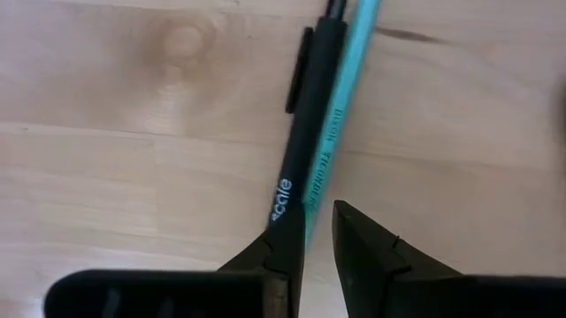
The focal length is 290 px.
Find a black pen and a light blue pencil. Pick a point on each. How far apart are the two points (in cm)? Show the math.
Black pen: at (323, 40), depth ≈ 9.8 cm
Light blue pencil: at (360, 47), depth ≈ 9.8 cm
Gap across the image ≈ 1.3 cm
Depth gap = 9.8 - 9.8 = 0.0 cm
Total distance = sqrt(gap across the image^2 + depth gap^2) = sqrt(1.3^2 + 0.0^2) = 1.3 cm
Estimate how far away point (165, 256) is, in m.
0.134
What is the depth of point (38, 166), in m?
0.128
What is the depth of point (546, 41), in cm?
9.5
